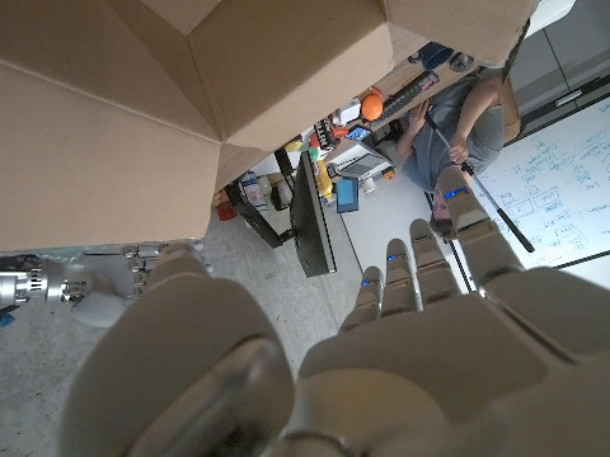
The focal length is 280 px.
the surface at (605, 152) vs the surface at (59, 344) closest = The surface at (59, 344)
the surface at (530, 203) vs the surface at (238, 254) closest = The surface at (238, 254)
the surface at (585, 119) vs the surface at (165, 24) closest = The surface at (165, 24)
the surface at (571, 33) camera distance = 1.72 m
